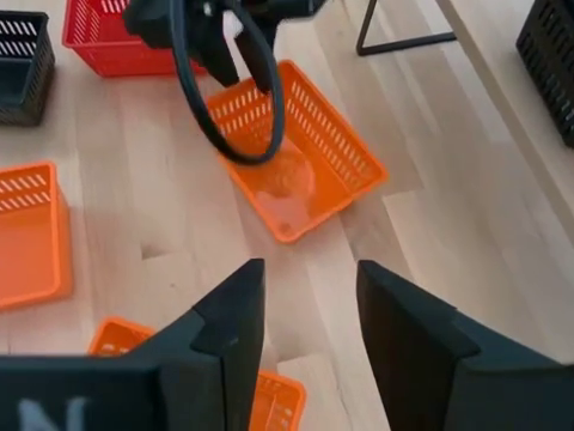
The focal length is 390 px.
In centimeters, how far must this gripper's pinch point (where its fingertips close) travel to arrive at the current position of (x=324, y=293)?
25.1

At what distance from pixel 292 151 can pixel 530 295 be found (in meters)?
0.267

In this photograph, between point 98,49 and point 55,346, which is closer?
point 55,346

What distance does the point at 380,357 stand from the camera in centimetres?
8.6

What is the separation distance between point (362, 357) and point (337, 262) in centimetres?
8.5

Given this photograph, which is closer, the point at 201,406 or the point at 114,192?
the point at 201,406

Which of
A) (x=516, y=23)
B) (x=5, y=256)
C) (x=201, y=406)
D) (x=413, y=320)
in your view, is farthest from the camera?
(x=5, y=256)

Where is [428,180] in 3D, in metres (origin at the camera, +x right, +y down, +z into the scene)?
(0.147, -0.037, 0.407)

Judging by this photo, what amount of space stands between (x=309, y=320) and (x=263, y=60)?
225 mm

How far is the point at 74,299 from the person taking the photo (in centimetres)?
33.2

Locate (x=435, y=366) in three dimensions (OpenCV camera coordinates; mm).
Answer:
(25, 25, 65)

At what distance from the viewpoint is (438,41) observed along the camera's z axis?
1.577 feet

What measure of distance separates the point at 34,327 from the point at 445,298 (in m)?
0.364

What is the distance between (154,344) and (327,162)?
0.352 meters

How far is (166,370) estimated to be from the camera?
0.039 meters

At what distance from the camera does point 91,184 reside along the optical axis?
0.375 meters

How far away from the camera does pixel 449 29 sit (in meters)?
0.491

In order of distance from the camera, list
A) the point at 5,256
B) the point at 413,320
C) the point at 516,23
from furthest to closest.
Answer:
the point at 5,256
the point at 516,23
the point at 413,320

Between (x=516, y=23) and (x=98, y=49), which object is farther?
(x=98, y=49)

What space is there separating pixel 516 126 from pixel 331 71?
24.4cm

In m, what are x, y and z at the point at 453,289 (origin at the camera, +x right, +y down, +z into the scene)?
(0.155, 0.069, 0.365)

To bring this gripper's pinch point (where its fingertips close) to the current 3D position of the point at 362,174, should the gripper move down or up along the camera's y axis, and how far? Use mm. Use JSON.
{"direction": "up", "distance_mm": 57}

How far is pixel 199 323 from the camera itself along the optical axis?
0.068m

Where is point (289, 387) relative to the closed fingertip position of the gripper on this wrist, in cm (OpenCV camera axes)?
(-0.5, 11.3, 18.7)

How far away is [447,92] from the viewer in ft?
1.488

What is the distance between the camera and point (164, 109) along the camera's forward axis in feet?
1.363

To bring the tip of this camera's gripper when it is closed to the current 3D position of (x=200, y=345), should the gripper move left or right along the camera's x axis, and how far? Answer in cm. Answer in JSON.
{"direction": "left", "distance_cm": 2.1}
